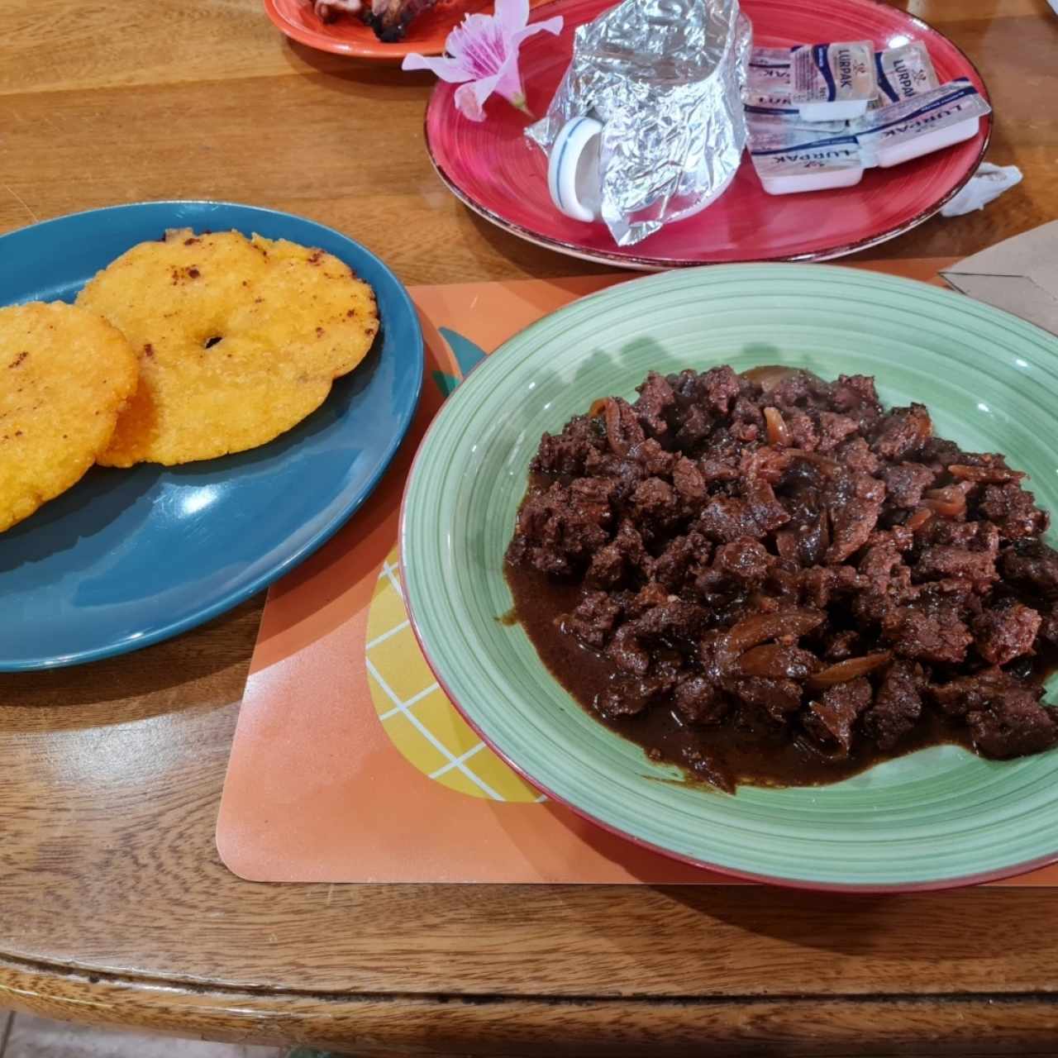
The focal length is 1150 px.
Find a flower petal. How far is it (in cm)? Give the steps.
Pixel: (439, 67)
Edge pixels: (404, 59), (473, 75)
Size in the image = sqrt((473 - 404)^2 + (75 - 59)^2) = 71 px
Real size: about 3.2 cm
Distance from the camera = focal length * real size / size in the image = 1150 * 3.2 / 71 = 51.8 cm
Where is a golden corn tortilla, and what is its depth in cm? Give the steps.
Pixel: (227, 340)
Edge pixels: (101, 457), (369, 288)
Size in the image = sqrt((369 - 101)^2 + (457 - 288)^2) = 317 px
Real size: about 12.5 cm
Distance from the camera = focal length * real size / size in the image = 1150 * 12.5 / 317 = 45.3 cm
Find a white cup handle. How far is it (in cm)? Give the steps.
Pixel: (575, 169)
Edge pixels: (574, 219), (578, 117)
Size in the image = sqrt((578 - 574)^2 + (219 - 117)^2) = 102 px
Real size: about 4.2 cm
Distance from the camera = focal length * real size / size in the image = 1150 * 4.2 / 102 = 47.4 cm
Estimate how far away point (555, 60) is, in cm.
57.7
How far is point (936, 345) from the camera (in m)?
0.416
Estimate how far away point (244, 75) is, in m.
0.606
